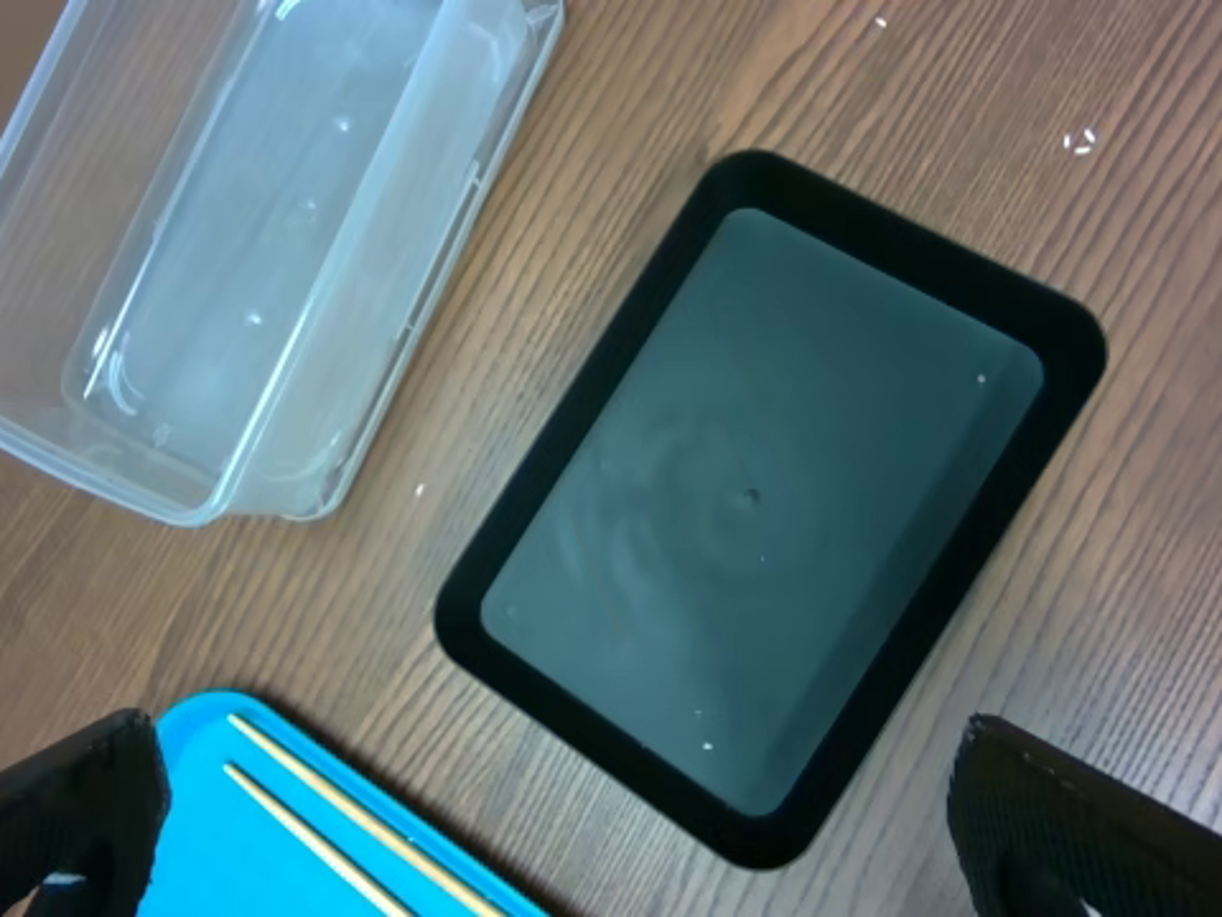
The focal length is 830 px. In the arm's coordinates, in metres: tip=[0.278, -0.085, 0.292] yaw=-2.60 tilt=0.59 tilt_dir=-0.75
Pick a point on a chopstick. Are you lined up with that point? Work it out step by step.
Chopstick: at (398, 844)
Going straight down, the gripper lands at: (671, 616)
Gap right in the picture ≈ -0.130 m
Gap up in the picture ≈ -0.109 m
Picture right, in the arm's axes = (cos(yaw), sin(yaw)) = (cos(-2.60), sin(-2.60)) = (-0.857, -0.516)
Picture up, in the arm's axes = (-sin(yaw), cos(yaw)) = (0.516, -0.857)
Move = gap right · picture right + gap up · picture up = -0.130 · (-0.857, -0.516) + (-0.109) · (0.516, -0.857) = (0.055, 0.160) m
Target = tip + move = (0.278, -0.085) + (0.055, 0.160) = (0.333, 0.075) m
Distance to move = √(0.055² + 0.160²) = 0.169 m
Lined up (within 0.02 m)? 0.169 ≥ 0.02, so no
